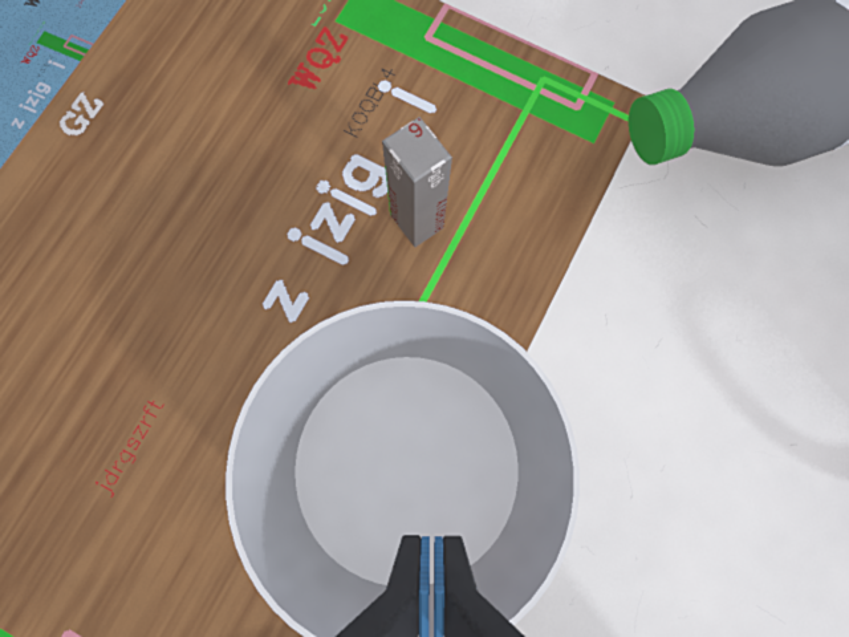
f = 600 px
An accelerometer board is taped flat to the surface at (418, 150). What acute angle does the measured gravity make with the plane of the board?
90 degrees.
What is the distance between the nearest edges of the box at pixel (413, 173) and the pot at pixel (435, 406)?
4 centimetres.
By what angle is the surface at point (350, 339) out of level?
86 degrees.
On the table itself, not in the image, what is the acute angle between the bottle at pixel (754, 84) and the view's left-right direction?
20 degrees.
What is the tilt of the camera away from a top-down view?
13 degrees.
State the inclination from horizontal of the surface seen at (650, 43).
0 degrees.
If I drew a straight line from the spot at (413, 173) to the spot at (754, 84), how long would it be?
15 centimetres.
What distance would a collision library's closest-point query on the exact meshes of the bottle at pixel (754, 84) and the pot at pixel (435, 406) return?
11 centimetres.
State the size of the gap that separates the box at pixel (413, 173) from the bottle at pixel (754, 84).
9 centimetres.
